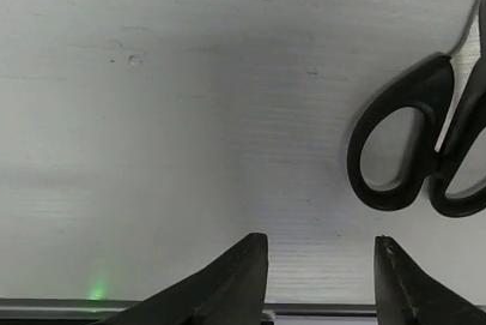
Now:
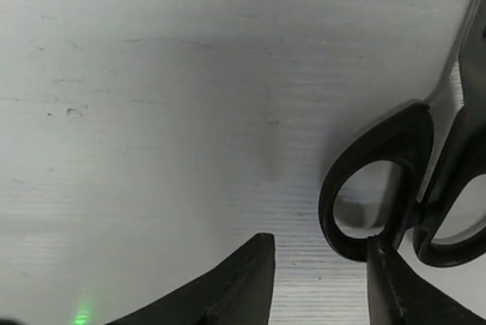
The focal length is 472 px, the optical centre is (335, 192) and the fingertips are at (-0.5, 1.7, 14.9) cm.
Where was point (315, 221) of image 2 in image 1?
[342, 173]
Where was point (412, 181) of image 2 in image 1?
[432, 130]
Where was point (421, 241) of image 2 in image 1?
[437, 190]
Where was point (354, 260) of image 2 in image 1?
[377, 211]
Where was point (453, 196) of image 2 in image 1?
[467, 143]
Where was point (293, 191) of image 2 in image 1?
[324, 141]
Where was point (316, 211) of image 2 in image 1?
[344, 163]
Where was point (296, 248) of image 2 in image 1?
[320, 202]
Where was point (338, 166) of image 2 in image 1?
[366, 117]
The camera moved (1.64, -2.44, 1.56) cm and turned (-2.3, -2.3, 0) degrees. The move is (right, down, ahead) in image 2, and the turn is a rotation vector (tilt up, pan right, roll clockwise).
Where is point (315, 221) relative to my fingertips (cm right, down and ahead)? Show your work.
In image 1: (342, 173)
Lens distortion: small
Without the rotation = (342, 173) rotated by (2.3, 2.3, 0) degrees = (361, 154)
Disparity in y = 154 − 221 = -67 px
Pixels from centre = 154 − 192 = -38 px
Depth = (focal length × move down − pixels from centre × move ahead) ÷ disparity = (472 × (-2.44) − (-38) × 1.56) ÷ (-67) = (-1151.68 − (-59.28)) ÷ (-67) = -1092.4 ÷ (-67) = 16.3 cm
Right of the camera = (x − centre x) × depth ÷ focal length = (315 − 335) × 16.3 ÷ 472 = -0.7 cm
Down from the camera = (y − centre y) × depth ÷ focal length = (221 − 192) × 16.3 ÷ 472 = 1.0 cm
From the fingertips = (right, down, depth) − fingertips = (-0.7, 1.0, 16.3) − (-0.5, 1.7, 14.9) = (-0.2, -0.7, 1.4) cm
Between the fingers? maybe
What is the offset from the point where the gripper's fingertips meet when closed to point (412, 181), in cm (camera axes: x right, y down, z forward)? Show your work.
In image 1: (432, 130)
Lens distortion: small
Without the rotation = (432, 130) rotated by (2.3, 2.3, 0) degrees = (453, 110)
Disparity in y = 110 − 181 = -71 px
Pixels from centre = 110 − 192 = -82 px
Depth = (focal length × move down − pixels from centre × move ahead) ÷ disparity = (472 × (-2.44) − (-82) × 1.56) ÷ (-71) = (-1151.68 − (-127.92)) ÷ (-71) = -1023.76 ÷ (-71) = 14.4 cm
Right of the camera = (x − centre x) × depth ÷ focal length = (412 − 335) × 14.4 ÷ 472 = 2.3 cm
Down from the camera = (y − centre y) × depth ÷ focal length = (181 − 192) × 14.4 ÷ 472 = -0.3 cm
From the fingertips = (right, down, depth) − fingertips = (2.3, -0.3, 14.4) − (-0.5, 1.7, 14.9) = (2.8, -2.0, -0.5) cm
Between the fingers? maybe
